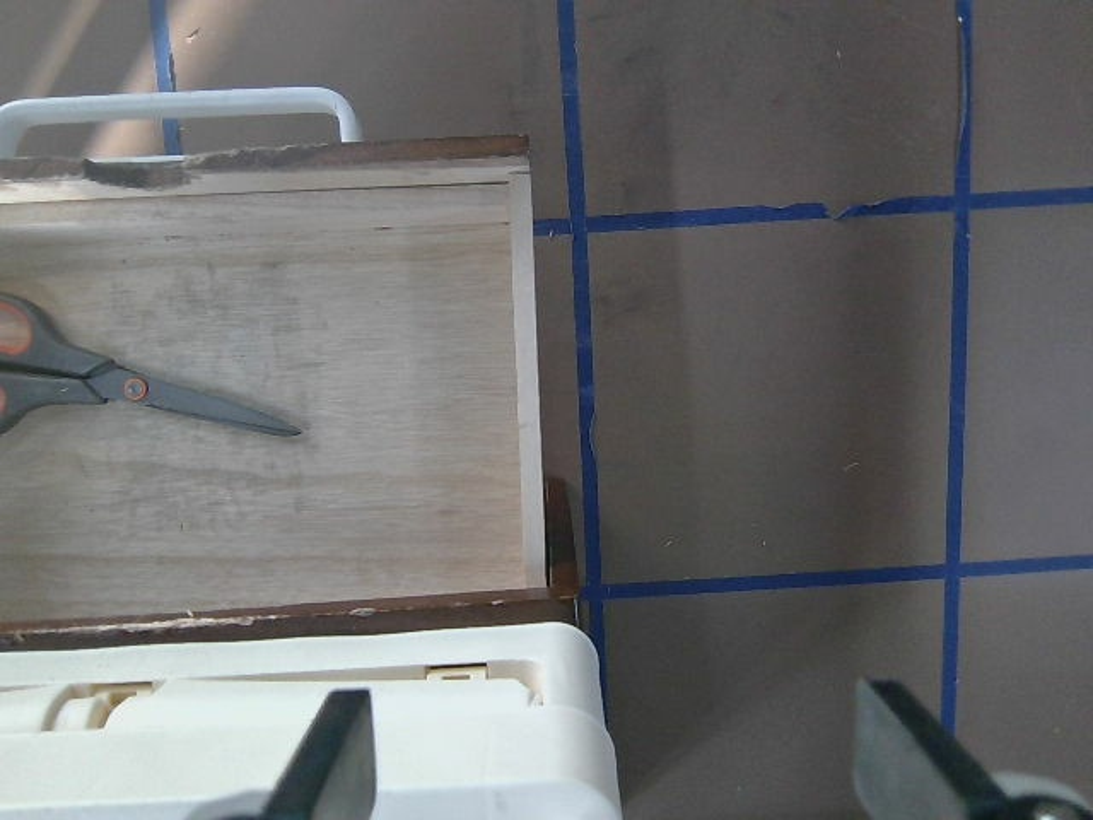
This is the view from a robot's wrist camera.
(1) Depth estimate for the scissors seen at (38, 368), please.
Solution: 15 inches
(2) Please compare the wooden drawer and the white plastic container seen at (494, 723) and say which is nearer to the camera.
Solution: the white plastic container
